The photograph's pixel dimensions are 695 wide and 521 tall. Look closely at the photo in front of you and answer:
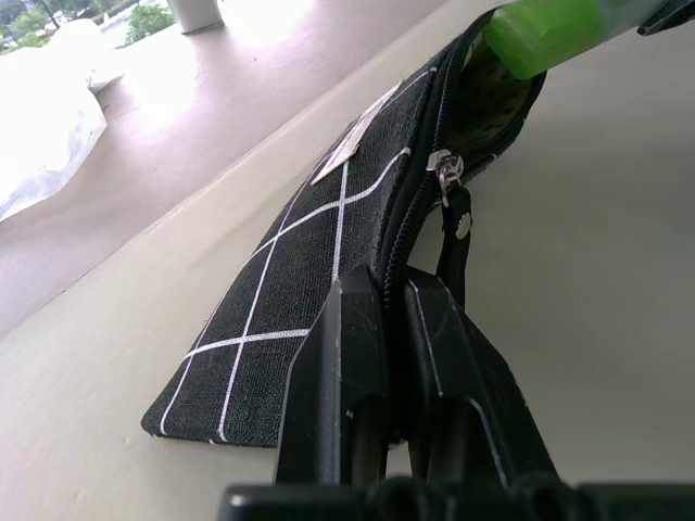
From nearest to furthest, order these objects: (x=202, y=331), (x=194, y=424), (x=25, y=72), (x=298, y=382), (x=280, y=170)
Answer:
(x=298, y=382) < (x=194, y=424) < (x=202, y=331) < (x=280, y=170) < (x=25, y=72)

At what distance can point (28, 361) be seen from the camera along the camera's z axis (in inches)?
7.12

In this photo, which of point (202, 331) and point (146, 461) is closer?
point (146, 461)

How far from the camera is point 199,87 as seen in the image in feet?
1.260

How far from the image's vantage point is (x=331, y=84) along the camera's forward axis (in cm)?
34.3

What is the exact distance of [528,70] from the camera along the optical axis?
149mm

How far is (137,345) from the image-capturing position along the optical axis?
0.180 metres

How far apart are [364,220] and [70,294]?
0.561 ft

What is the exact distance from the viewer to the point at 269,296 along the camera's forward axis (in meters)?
0.144

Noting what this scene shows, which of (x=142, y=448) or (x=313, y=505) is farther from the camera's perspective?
(x=142, y=448)

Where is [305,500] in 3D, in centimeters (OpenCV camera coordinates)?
(-0.4, 2.5, 4.5)

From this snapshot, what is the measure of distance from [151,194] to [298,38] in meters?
0.270

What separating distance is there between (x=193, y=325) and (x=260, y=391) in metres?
0.072

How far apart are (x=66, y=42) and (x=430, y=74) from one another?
428 mm

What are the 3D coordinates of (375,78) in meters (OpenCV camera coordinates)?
(0.023, -0.145, 0.337)

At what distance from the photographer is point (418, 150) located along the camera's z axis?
4.38 inches

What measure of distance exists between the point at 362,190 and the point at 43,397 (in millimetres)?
151

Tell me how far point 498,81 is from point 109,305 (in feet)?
0.635

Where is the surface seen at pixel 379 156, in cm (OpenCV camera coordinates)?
(1.0, -3.2, 13.0)

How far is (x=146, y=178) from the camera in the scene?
28.1cm

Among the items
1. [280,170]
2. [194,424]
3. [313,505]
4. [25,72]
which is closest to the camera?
[313,505]

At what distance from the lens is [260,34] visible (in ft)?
1.553

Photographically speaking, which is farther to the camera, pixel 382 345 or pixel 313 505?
pixel 382 345
